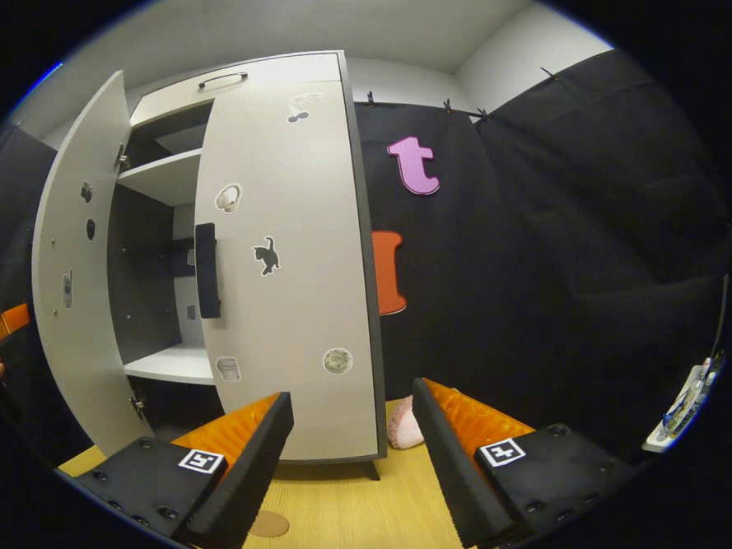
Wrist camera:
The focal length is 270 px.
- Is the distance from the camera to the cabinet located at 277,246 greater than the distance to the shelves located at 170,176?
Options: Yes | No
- No
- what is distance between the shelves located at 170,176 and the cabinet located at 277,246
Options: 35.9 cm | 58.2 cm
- 35.9 cm
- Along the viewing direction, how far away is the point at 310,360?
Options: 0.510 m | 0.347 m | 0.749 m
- 0.347 m
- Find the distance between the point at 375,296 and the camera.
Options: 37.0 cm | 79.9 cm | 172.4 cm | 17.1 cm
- 37.0 cm
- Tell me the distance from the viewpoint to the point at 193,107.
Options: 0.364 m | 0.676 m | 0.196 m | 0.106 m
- 0.364 m
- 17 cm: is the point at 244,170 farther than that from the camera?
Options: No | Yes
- Yes
